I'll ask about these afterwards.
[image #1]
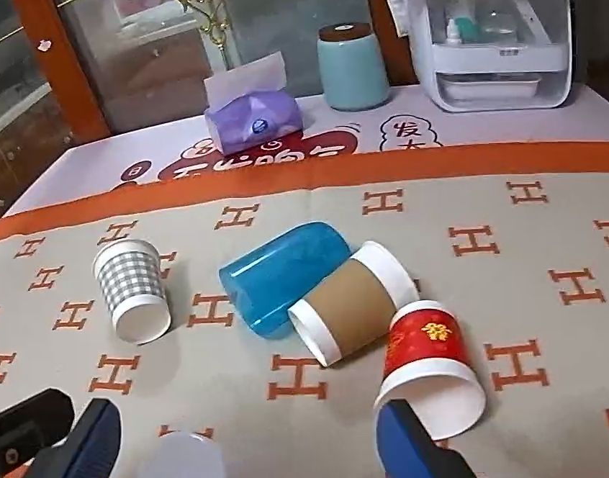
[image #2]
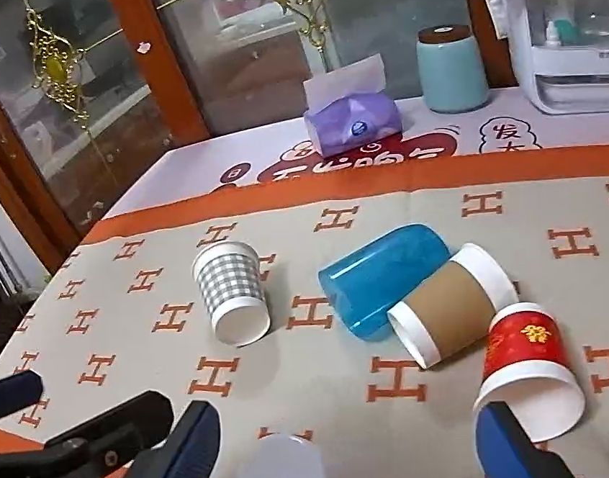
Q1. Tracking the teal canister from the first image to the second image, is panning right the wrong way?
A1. no

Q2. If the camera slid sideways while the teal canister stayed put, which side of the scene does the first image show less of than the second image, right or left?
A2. left

